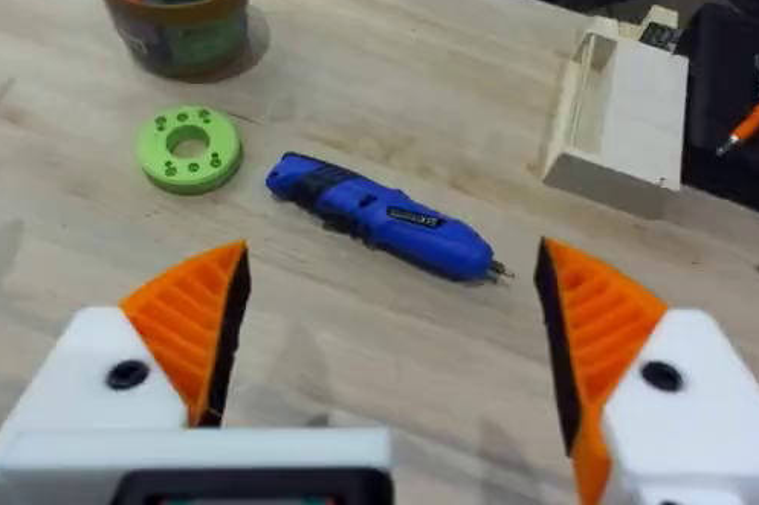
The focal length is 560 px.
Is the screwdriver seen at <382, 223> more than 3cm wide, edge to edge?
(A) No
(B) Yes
B
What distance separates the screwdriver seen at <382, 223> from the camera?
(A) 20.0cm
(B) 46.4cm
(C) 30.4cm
B
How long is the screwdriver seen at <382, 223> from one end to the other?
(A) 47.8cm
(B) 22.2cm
B
